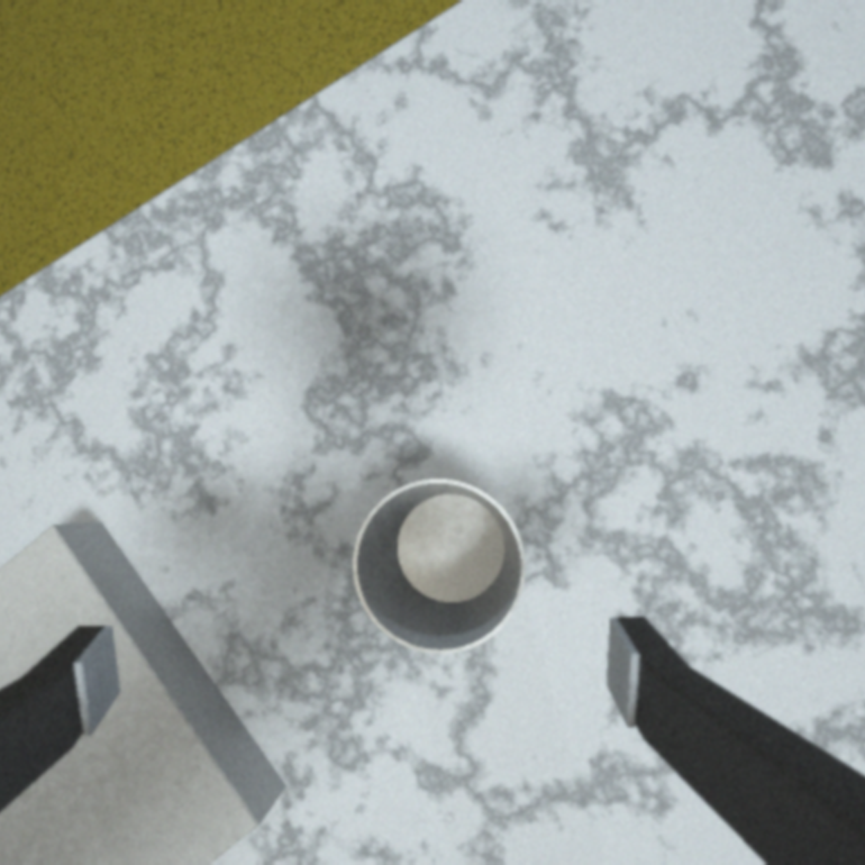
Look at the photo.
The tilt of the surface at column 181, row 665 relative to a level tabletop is 90°.
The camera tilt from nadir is 7°.
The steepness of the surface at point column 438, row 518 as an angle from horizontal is 0°.
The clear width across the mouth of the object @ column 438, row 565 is 5.3 centimetres.
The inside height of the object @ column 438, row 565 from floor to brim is 8.1 centimetres.
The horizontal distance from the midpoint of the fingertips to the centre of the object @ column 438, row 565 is 1.5 centimetres.
